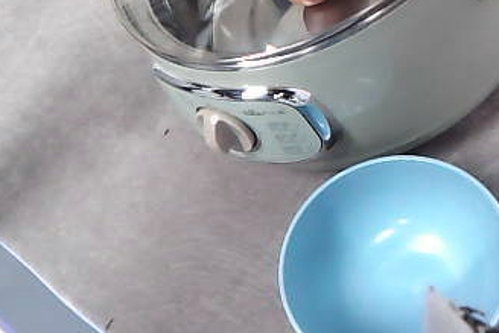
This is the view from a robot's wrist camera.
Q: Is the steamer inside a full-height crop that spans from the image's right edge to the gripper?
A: yes
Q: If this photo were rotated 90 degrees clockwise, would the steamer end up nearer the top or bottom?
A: bottom
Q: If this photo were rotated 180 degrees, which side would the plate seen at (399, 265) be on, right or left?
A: left
